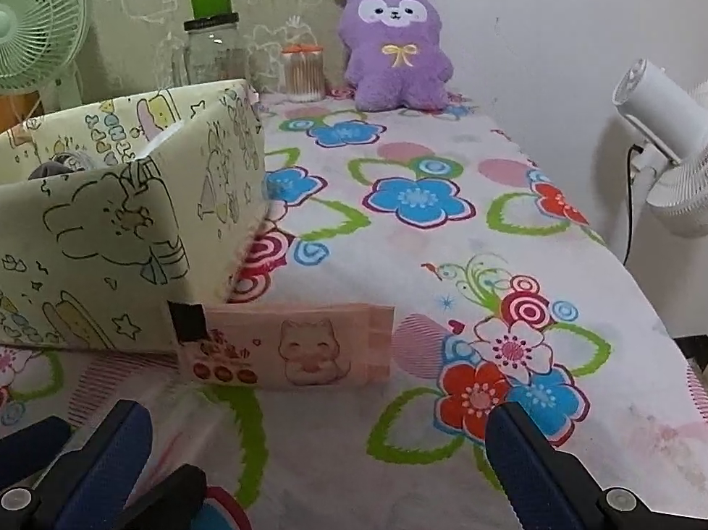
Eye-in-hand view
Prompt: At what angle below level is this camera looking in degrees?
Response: 35

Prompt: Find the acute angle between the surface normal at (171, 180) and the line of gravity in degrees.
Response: 86

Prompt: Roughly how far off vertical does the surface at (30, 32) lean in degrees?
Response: 10

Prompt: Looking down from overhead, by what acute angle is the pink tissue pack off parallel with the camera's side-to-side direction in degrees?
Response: 1

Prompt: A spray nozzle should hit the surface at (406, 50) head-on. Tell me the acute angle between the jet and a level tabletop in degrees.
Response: 34

